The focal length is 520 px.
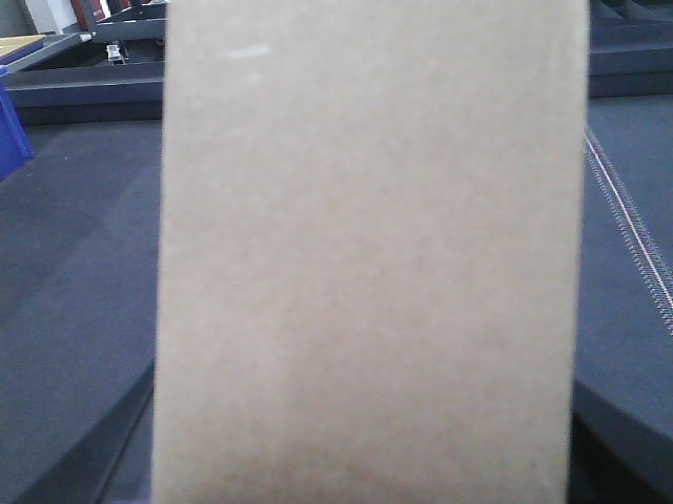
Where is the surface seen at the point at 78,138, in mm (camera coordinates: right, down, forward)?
(-523, -198, 1063)

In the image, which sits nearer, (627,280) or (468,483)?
(468,483)

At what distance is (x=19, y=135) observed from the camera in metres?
0.938

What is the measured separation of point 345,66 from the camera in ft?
0.238

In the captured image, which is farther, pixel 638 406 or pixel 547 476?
pixel 638 406

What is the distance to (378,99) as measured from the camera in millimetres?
72

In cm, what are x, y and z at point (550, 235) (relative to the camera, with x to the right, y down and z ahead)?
(2.9, 0.0, 7.2)

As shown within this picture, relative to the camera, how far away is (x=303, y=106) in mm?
73

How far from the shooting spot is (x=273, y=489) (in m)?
0.074

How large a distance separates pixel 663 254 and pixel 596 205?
0.117m

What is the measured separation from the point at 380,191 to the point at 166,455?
49 millimetres

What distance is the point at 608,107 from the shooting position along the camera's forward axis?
0.917 metres

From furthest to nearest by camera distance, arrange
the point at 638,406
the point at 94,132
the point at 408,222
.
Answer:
the point at 94,132 → the point at 638,406 → the point at 408,222

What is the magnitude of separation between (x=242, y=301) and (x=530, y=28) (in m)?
0.055

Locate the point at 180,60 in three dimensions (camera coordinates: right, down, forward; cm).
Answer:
(-2.2, -2.5, 7.4)

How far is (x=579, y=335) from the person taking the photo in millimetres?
482

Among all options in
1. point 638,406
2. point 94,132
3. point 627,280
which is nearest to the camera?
point 638,406

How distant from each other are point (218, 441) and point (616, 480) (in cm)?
5.5

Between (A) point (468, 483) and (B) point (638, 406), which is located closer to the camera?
(A) point (468, 483)

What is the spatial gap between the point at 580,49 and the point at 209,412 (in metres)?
0.072

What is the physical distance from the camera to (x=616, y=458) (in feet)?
0.230

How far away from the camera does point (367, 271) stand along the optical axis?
7.3 cm

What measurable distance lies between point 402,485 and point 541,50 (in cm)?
6.3
